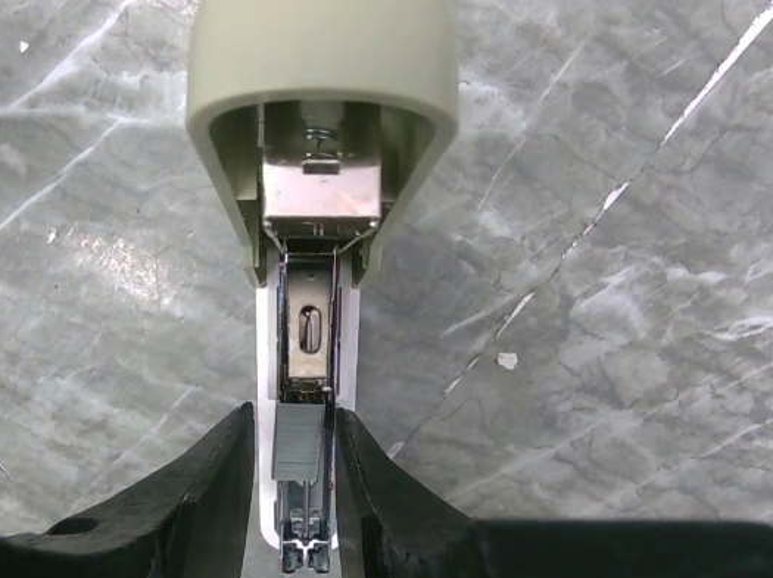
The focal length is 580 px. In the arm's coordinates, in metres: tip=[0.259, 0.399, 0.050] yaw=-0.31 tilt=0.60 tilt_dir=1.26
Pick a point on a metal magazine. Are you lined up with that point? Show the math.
Metal magazine: at (311, 316)
Going straight down, the gripper lands at: (292, 419)
Gap right in the image ≈ 0.004 m
Gap up in the image ≈ 0.029 m
Image right, in the arm's axes = (cos(yaw), sin(yaw)) = (cos(-0.31), sin(-0.31)) = (0.952, -0.305)
Image up, in the arm's axes = (-sin(yaw), cos(yaw)) = (0.305, 0.952)
Move = gap right × image right + gap up × image up = 0.004 × (0.952, -0.305) + 0.029 × (0.305, 0.952) = (0.013, 0.026) m
Target = tip + move = (0.259, 0.399) + (0.013, 0.026) = (0.272, 0.425) m
Length of the move = √(0.013² + 0.026²) = 0.029 m
Lined up (within 0.02 m)? 0.029 ≥ 0.02, so no
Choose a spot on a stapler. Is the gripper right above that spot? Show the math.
Stapler: at (324, 87)
Going straight down, the gripper lands at: (292, 419)
Gap right in the image ≈ 0.008 m
Gap up in the image ≈ 0.068 m
Image right, in the arm's axes = (cos(yaw), sin(yaw)) = (cos(-0.31), sin(-0.31)) = (0.952, -0.305)
Image up, in the arm's axes = (-sin(yaw), cos(yaw)) = (0.305, 0.952)
Move = gap right × image right + gap up × image up = 0.008 × (0.952, -0.305) + 0.068 × (0.305, 0.952) = (0.028, 0.062) m
Target = tip + move = (0.259, 0.399) + (0.028, 0.062) = (0.287, 0.461) m
Length of the move = √(0.028² + 0.062²) = 0.068 m
Lined up (within 0.02 m)? 0.068 ≥ 0.02, so no
